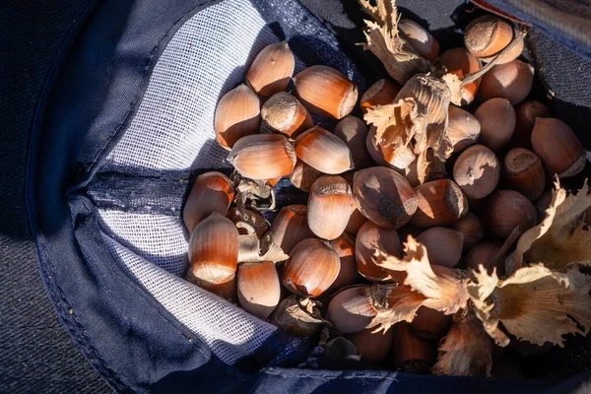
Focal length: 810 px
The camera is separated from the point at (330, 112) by 278 mm.
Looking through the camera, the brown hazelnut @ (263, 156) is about 255 mm away.
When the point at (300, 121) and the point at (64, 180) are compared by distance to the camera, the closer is the point at (64, 180).
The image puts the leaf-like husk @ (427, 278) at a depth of 228 mm.
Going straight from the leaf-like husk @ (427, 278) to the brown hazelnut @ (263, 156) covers 65 mm.
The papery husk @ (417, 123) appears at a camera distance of 249 mm.
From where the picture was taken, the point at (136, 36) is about 250 mm away.
